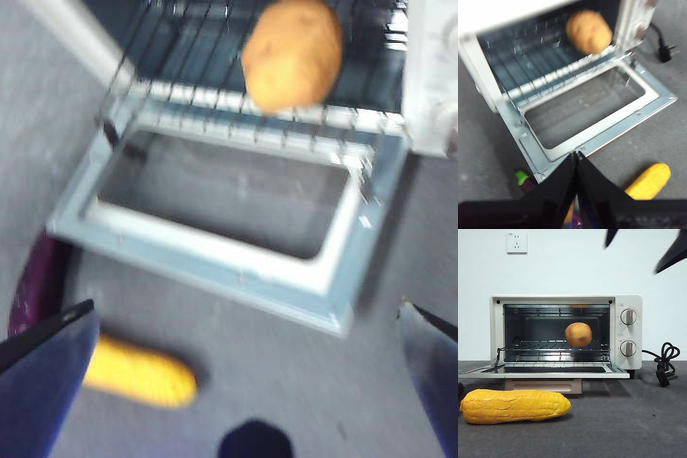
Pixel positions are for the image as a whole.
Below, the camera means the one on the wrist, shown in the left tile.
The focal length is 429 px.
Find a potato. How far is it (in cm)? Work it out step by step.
Pixel: (293, 52)
Edge pixels: (240, 56), (342, 56)
Size in the image = 342 − 240 = 102 px
Real size ≈ 6.9 cm
Depth = focal length × real size / size in the image = 429 × 6.9 / 102 = 29.0 cm
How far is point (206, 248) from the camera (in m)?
0.36
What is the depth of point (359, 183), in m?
0.34
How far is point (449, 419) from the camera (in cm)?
10.0
